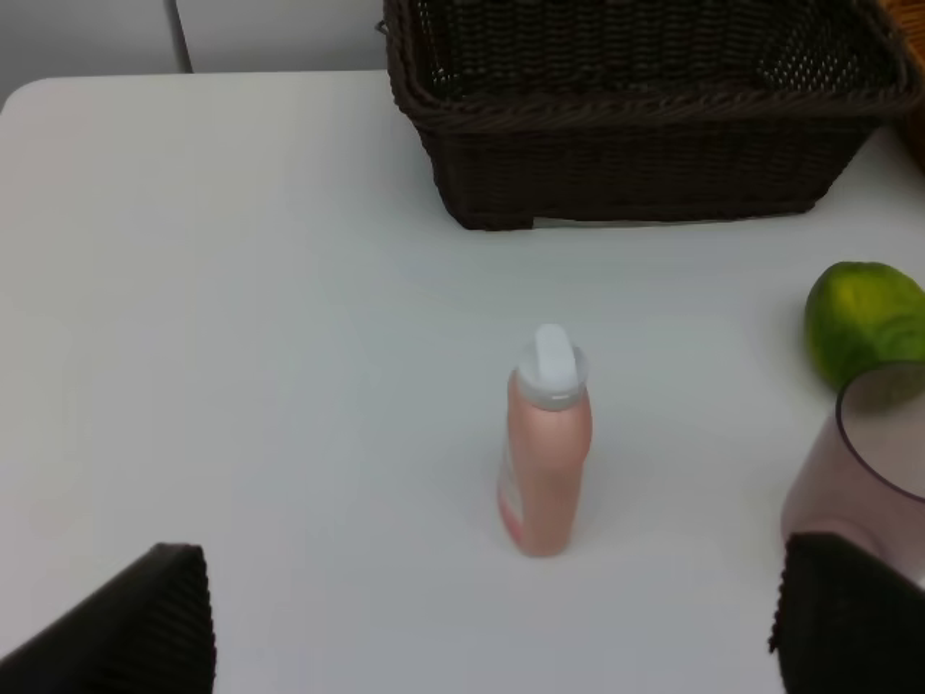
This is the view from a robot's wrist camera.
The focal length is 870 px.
In its own camera frame, must the tool tip rise or drop to point straight at the dark brown basket at (560, 109)? Reply in plain English.
Answer: It has to go up to point at the dark brown basket at (560, 109).
Looking at this frame, how far are the fingertips from the pink bottle? Reply in plain English.
Answer: That's about 21.9 cm.
Identify the one nearer the gripper fingertips: the mauve cup or the green fruit. Reply in plain English.
Answer: Go with the mauve cup.
